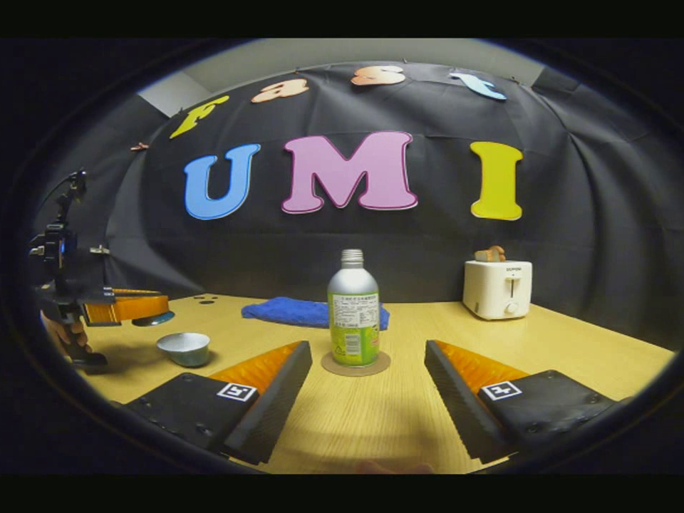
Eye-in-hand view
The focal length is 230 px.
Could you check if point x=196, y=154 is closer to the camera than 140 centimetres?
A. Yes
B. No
A. Yes

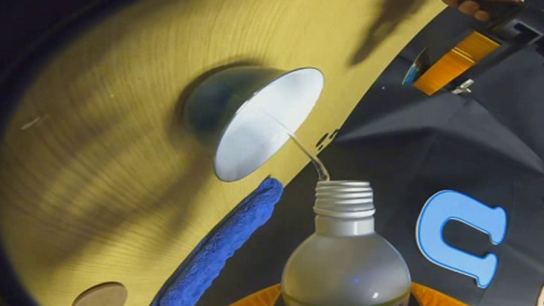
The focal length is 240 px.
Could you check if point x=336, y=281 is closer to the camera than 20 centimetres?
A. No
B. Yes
B. Yes

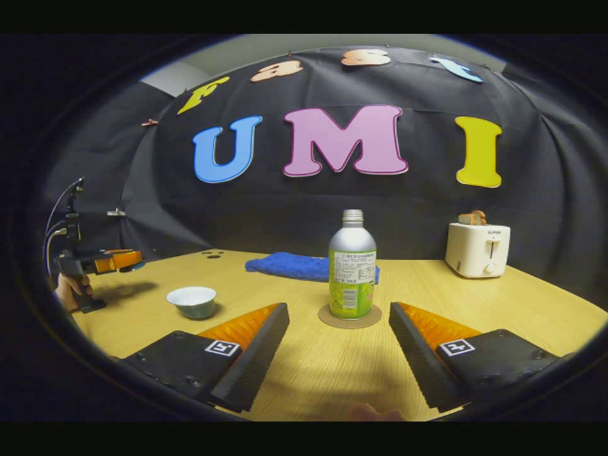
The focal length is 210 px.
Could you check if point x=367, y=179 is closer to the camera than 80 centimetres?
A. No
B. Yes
B. Yes

